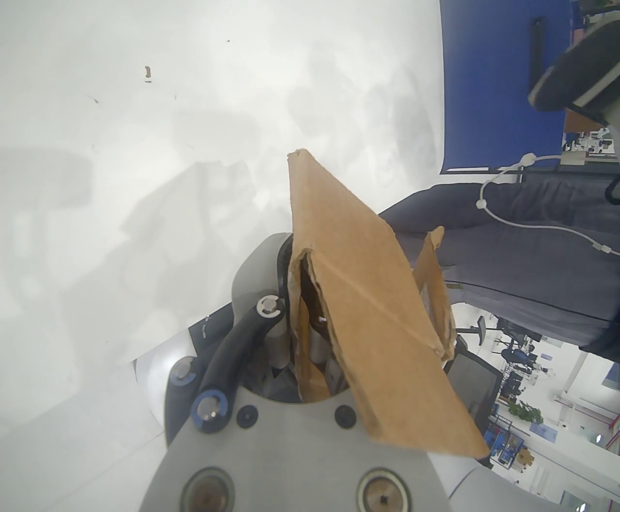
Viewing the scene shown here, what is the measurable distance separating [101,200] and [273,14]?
23.3cm

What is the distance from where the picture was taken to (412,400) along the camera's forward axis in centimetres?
6.1

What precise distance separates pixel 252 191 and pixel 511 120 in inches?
22.53

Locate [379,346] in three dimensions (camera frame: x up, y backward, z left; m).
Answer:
(-0.027, -0.069, -0.023)

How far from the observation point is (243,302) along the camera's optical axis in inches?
3.93

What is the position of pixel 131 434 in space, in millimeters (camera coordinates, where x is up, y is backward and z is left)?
(-554, -673, 527)

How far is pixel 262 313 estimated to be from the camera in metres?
0.085

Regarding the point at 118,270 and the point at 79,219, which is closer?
the point at 79,219

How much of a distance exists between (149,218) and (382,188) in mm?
335

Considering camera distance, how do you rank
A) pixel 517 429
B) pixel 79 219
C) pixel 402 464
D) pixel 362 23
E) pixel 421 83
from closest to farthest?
pixel 402 464 → pixel 79 219 → pixel 362 23 → pixel 421 83 → pixel 517 429

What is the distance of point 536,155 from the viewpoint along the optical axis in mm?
450

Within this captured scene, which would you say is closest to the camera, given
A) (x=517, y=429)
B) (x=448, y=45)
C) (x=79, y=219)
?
(x=79, y=219)

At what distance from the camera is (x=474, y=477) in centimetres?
27.2

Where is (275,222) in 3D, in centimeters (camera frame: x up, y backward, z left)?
(3.8, -26.5, 2.9)

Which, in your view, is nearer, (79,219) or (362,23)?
(79,219)

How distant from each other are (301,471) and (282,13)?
0.333 meters

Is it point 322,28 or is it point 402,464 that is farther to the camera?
point 322,28

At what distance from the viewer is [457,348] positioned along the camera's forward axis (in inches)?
59.19

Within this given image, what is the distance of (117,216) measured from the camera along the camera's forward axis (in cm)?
17.3

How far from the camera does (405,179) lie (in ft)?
1.376

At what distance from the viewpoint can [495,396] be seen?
130.5cm

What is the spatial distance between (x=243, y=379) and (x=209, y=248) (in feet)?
0.576

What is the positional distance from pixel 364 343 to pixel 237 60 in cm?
25.4
